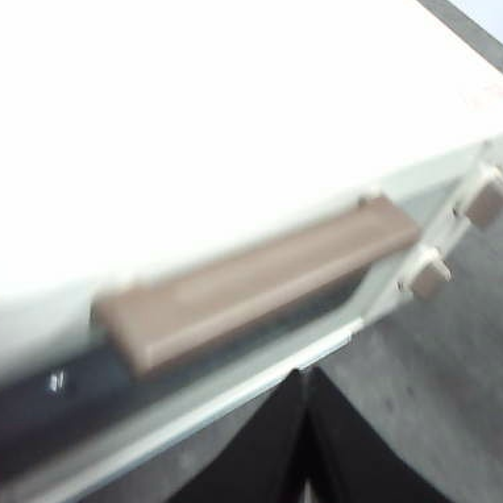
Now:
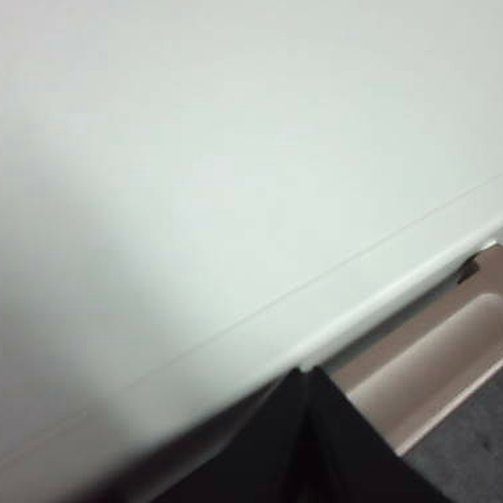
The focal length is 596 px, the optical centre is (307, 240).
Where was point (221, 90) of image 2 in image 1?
[199, 74]
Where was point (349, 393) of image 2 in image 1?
[269, 253]
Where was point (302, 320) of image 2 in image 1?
[242, 200]
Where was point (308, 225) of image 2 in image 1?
[250, 154]
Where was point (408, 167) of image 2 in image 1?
[319, 133]
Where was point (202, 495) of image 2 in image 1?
on the gripper
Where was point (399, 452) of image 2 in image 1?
on the gripper
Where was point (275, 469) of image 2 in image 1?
on the gripper
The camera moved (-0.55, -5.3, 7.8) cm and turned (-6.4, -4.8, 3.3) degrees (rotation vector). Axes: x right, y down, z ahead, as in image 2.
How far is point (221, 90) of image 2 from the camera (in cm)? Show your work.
Same point in image 1: (199, 74)
Lens distortion: small
Without the rotation = (199, 74) rotated by (6.4, 4.8, -3.3) degrees = (235, 8)
Disparity in y = 8 - 90 = -82 px
Pixels from centre = 8 - 240 = -232 px
Depth = (focal length * move down - pixels from centre * move ahead) / disparity = (596 * (-5.3) - (-232) * 7.8) / (-82) = (-3158.8 - (-1809.6)) / (-82) = -1349.2 / (-82) = 16.5 cm
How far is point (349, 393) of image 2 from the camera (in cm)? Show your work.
Same point in image 1: (269, 253)
Lens distortion: small
Without the rotation = (269, 253) rotated by (6.4, 4.8, -3.3) degrees = (318, 187)
Disparity in y = 187 - 393 = -206 px
Pixels from centre = 187 - 240 = -53 px
Depth = (focal length * move down - pixels from centre * move ahead) / disparity = (596 * (-5.3) - (-53) * 7.8) / (-206) = (-3158.8 - (-413.4)) / (-206) = -2745.4 / (-206) = 13.3 cm
